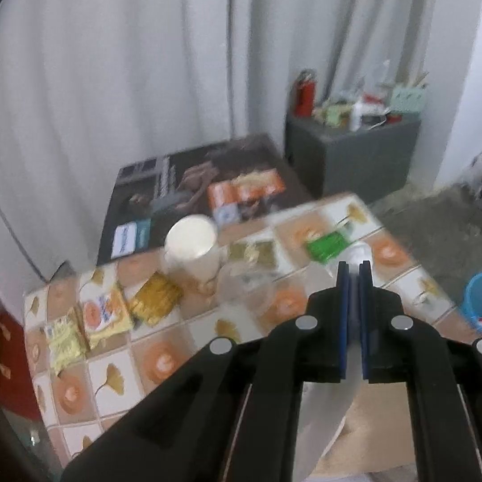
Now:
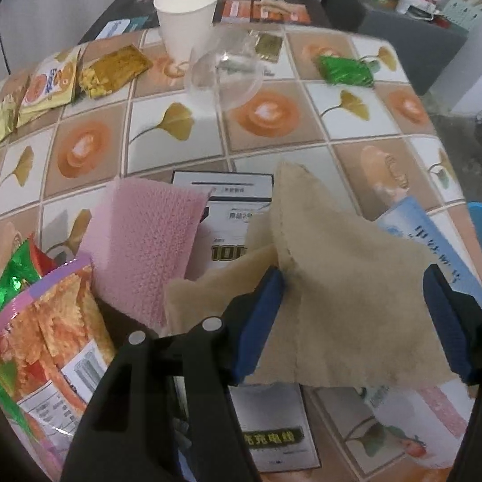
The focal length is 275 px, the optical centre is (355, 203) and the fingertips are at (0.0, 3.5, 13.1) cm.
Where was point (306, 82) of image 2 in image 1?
[304, 270]
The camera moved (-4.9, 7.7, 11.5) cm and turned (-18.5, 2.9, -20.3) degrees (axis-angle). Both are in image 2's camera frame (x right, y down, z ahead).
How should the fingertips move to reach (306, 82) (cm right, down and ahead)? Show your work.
Match in image 1: (304, 270)
Lens distortion: too large to triangulate
Depth by eye: about 29.9 cm
Right of the camera: about -5.7 cm
Down from the camera: about -14.2 cm
Offset = (right, down, depth) - fingertips = (-5.7, -14.2, 29.9) - (0.0, 3.5, 13.1) = (-5.7, -17.7, 16.8) cm
Between the fingers? no
